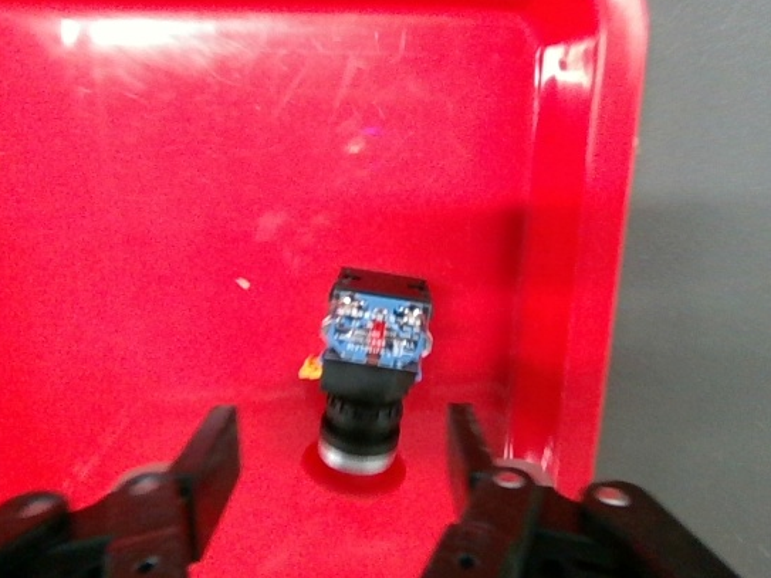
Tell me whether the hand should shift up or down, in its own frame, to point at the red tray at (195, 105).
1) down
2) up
2
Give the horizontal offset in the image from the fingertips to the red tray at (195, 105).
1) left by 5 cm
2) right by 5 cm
1
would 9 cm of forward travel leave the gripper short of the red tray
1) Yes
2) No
2
